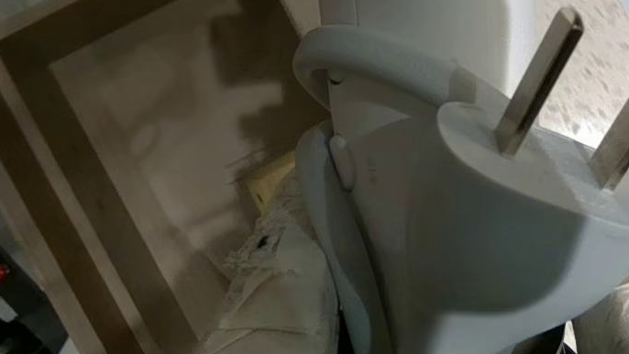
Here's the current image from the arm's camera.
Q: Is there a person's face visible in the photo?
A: No, there is no face visible in the photo.
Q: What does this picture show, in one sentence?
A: It shows a close-up of a pale plastic device with metal prongs beside a dim, brownish framed area and a crumpled, pale item.
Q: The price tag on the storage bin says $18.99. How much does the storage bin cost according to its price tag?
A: The storage bin costs $18.99.
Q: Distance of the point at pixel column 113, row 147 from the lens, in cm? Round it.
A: roughly 81 cm
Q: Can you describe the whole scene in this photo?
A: A pale grey-white plastic device with curved parts and two flat metal prongs fills the right side of the view. To the left is a shadowed, beige-brown surface with darker straight bands, and a crumpled, pale wrapped item sits near the bottom centre. A speckled light surface shows in the upper right corner.
